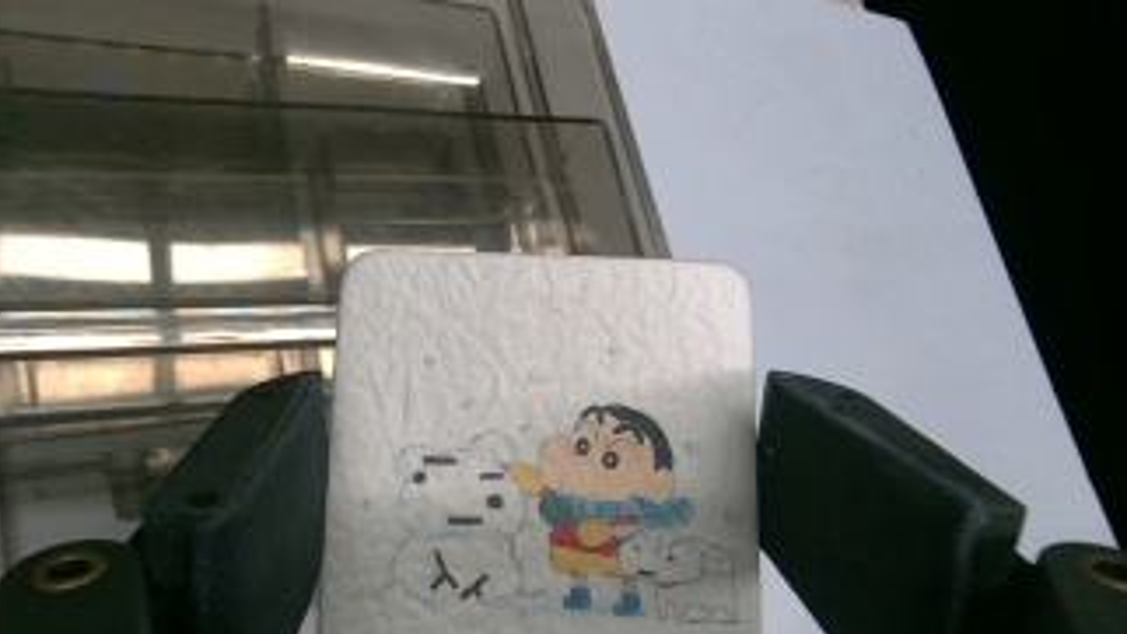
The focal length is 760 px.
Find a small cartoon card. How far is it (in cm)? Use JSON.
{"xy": [544, 499], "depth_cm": 8.8}
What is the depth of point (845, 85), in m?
0.43
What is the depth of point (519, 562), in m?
0.09
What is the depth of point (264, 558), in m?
0.07
